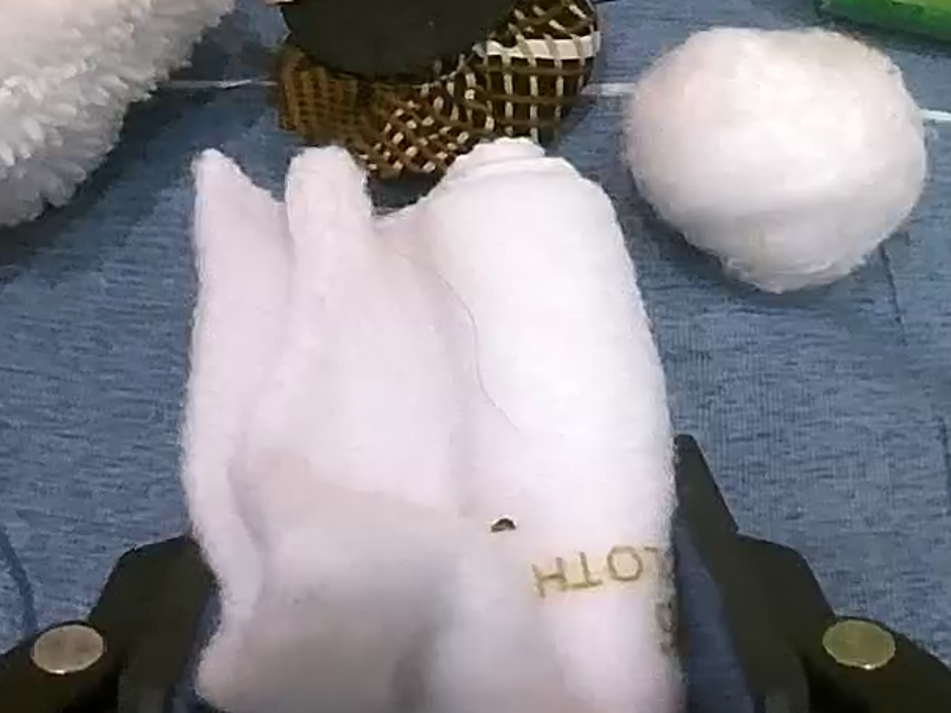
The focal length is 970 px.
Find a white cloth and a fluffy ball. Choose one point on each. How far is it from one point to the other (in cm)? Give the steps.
White cloth: at (429, 471), depth: about 10.2 cm
Fluffy ball: at (776, 147), depth: about 12.5 cm
Gap in the image plane: about 5.9 cm
Depth gap = 12.5 - 10.2 = 2.3 cm
Distance = sqrt(gap in the image plane^2 + depth gap^2) = sqrt(5.9^2 + 2.3^2) = 6.3 cm
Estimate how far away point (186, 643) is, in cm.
7.9
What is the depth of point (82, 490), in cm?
12.5
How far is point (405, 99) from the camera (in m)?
0.15
